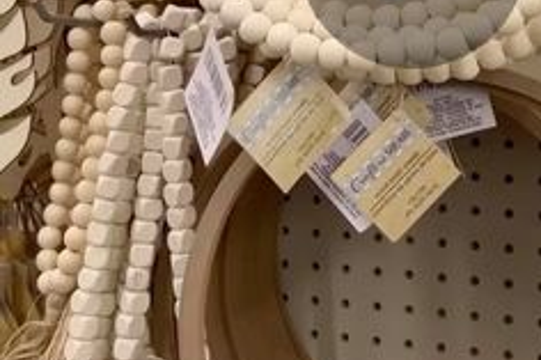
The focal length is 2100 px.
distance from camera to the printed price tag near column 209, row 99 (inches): 39.8
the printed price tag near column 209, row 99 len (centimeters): 6.3
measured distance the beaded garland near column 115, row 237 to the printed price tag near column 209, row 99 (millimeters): 98
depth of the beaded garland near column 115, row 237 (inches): 41.5
